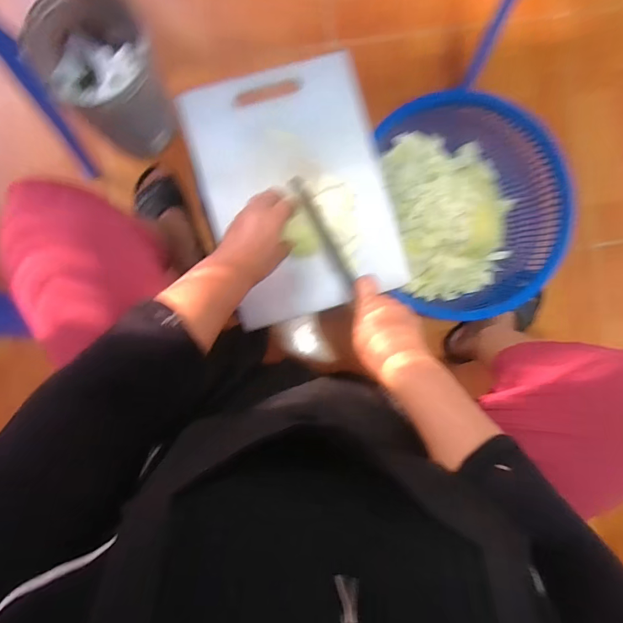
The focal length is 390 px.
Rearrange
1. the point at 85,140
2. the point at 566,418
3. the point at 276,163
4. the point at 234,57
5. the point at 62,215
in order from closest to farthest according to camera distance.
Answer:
the point at 62,215 < the point at 566,418 < the point at 276,163 < the point at 85,140 < the point at 234,57

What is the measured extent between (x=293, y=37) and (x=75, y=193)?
0.675 meters

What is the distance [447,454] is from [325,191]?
37.3 centimetres

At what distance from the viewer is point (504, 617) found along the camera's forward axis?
0.587ft

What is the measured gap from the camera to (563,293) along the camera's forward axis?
91.9 centimetres

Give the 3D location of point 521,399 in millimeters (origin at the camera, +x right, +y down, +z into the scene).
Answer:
(249, 105, 476)

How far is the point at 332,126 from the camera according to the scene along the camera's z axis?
22.33 inches

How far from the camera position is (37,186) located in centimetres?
37.5

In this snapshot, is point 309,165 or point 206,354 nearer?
point 206,354

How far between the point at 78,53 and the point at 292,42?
416 mm

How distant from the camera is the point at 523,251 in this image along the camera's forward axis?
0.818 metres

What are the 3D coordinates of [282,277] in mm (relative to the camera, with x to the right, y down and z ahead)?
(-42, -48, 565)

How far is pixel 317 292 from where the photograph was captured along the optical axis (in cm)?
57.8

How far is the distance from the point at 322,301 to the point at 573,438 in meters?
0.348

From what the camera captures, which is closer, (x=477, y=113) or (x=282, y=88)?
(x=282, y=88)

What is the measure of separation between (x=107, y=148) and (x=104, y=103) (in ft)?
0.671

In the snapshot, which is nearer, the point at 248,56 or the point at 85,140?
the point at 85,140

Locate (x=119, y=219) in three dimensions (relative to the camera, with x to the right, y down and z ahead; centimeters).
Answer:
(-21.0, -10.0, 42.5)

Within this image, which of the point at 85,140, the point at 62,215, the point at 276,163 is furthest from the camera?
the point at 85,140

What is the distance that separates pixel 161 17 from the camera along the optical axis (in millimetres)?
783

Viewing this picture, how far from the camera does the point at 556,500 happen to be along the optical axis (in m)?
0.335

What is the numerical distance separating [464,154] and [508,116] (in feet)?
0.304

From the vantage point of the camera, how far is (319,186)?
562 mm
